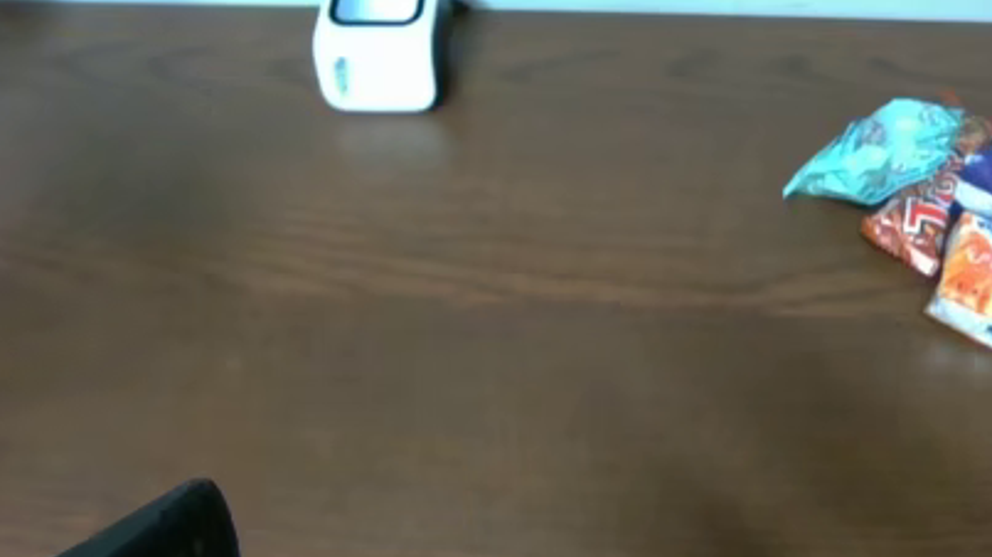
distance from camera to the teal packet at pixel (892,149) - 51.1cm
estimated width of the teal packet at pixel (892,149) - 5.4cm
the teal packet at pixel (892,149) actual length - 11.4cm
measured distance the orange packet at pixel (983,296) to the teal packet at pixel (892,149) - 11.8cm
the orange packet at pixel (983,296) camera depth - 43.8cm
